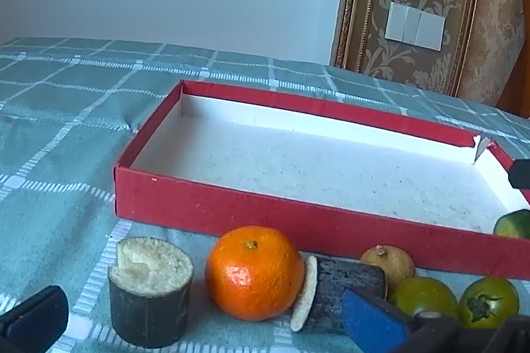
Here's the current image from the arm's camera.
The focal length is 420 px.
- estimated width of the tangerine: 4 cm
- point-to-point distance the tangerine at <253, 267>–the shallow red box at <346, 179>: 17 cm
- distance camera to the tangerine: 17 cm
